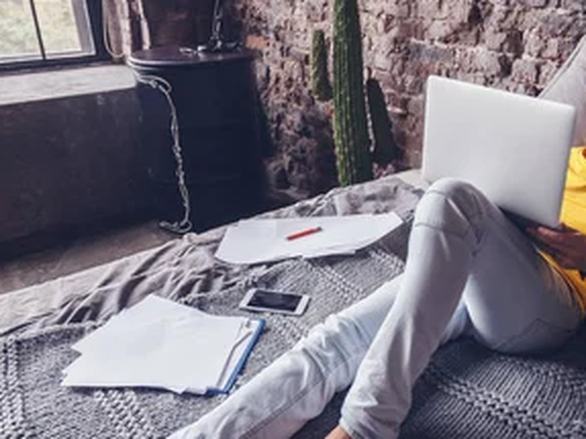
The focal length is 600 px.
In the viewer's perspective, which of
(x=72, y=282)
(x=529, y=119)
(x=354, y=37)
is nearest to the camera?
(x=529, y=119)

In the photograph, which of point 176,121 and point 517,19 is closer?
point 517,19

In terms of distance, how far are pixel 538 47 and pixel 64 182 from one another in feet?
7.23

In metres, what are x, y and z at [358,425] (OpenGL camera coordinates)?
(0.11, -0.33, -0.98)

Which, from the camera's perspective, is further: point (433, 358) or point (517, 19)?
point (517, 19)

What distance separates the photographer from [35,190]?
294cm

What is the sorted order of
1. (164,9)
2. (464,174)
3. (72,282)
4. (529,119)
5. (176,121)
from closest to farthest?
(529,119) < (464,174) < (72,282) < (176,121) < (164,9)

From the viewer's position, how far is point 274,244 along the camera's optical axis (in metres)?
1.67

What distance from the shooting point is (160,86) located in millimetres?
2634

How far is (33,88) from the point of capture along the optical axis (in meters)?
2.97

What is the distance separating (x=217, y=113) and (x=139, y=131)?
529mm

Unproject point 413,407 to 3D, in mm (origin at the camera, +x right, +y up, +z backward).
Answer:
(222, -341, -1086)

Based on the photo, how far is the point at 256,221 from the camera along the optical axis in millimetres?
1818

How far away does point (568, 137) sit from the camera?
0.95 meters

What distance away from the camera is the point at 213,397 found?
1.16 metres

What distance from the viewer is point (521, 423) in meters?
0.99

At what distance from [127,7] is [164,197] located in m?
1.05

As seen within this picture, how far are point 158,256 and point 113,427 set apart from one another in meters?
0.65

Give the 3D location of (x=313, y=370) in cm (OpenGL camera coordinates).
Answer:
(4, -27, -111)

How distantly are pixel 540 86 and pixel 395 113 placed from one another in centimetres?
74

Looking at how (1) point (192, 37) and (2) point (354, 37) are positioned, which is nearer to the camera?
(2) point (354, 37)

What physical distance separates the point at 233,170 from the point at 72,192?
758 mm

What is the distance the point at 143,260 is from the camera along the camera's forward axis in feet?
5.53
